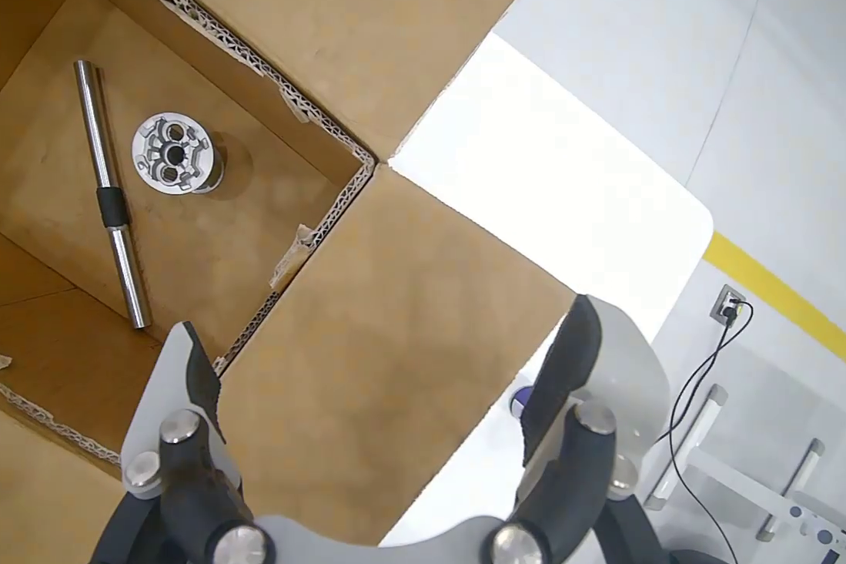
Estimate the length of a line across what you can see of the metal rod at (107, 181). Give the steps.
Real size ≈ 23.2 cm
Opposite edges: (82, 60), (139, 328)
Size in the image = √((139 − 82)² + (328 − 60)²) = 274 px
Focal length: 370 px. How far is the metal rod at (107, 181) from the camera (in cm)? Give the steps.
Depth = focal length × real size ÷ size in the image = 370 × 23.2 ÷ 274 = 31.3 cm
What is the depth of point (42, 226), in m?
0.312
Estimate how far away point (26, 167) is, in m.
0.302
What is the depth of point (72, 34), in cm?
29.2
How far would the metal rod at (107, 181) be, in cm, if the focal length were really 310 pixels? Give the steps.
Depth = focal length × real size ÷ size in the image = 310 × 23.2 ÷ 274 = 26.2 cm
